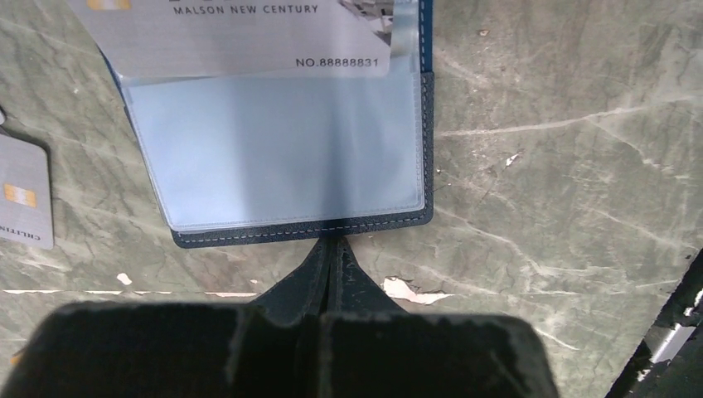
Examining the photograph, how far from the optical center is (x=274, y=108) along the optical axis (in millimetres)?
113

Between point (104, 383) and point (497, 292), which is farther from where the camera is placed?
point (497, 292)

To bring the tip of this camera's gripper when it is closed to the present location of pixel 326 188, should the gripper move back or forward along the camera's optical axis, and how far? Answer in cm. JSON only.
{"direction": "back", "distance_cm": 2.2}

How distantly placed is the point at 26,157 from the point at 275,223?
0.10 meters

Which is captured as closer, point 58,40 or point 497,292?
point 58,40

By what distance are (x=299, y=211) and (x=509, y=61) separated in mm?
87

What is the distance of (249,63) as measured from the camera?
0.348ft

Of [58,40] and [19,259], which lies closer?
[58,40]

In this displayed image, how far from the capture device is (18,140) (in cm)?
12.8

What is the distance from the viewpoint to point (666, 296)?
166 mm

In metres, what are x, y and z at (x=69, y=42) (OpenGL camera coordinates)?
(-0.090, 0.050, -0.113)

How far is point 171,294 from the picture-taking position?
17.1 centimetres

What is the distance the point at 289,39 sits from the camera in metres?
0.10

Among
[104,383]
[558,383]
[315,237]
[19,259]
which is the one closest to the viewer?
[104,383]

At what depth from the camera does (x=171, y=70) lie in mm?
106

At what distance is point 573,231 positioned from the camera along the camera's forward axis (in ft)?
0.48

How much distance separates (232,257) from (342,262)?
0.228ft

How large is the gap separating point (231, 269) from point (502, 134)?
12.6cm

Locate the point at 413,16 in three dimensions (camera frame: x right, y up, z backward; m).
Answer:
(0.018, 0.054, -0.104)

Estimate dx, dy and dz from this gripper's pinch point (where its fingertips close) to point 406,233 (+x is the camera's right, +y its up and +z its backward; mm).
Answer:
(29, 4, 0)

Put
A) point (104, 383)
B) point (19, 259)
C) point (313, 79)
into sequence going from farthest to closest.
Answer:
point (19, 259), point (313, 79), point (104, 383)

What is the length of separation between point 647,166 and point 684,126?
16 mm

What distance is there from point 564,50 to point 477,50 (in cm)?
2.7

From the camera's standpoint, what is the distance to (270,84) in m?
0.11

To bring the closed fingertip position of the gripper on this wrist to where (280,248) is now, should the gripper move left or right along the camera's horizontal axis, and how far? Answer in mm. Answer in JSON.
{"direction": "left", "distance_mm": 24}

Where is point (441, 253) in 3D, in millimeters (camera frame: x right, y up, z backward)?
(39, -22, -154)

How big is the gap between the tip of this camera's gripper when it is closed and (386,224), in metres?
0.03
